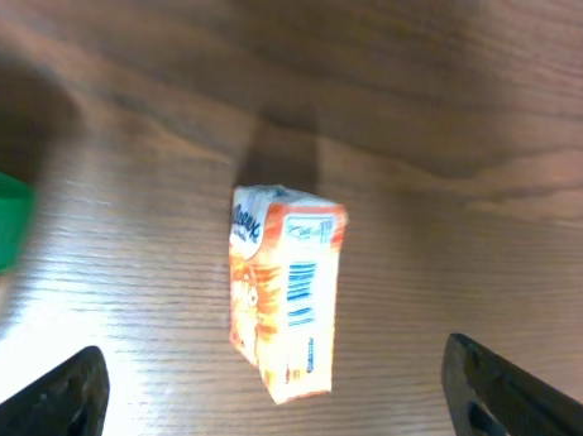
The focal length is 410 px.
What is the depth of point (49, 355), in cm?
16.8
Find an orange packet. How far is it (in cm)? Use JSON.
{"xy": [287, 223], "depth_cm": 13.1}
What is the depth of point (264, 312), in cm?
14.3
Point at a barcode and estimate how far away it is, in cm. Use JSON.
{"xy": [301, 269], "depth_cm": 13.7}
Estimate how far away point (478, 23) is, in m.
0.211
